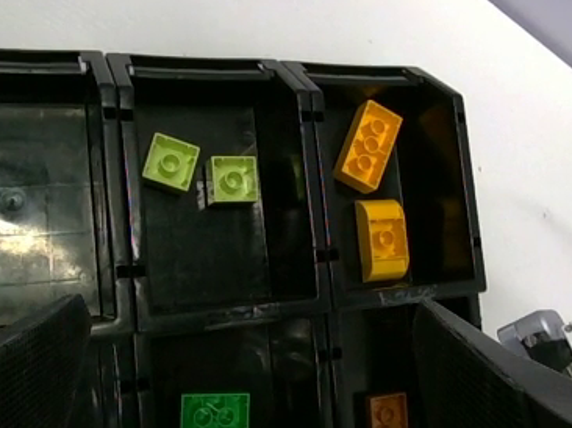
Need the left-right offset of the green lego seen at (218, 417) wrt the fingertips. left 0.032 m
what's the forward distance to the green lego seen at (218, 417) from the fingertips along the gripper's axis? 0.084 m
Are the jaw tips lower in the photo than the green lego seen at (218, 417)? no
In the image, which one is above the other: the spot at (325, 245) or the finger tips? the spot at (325, 245)
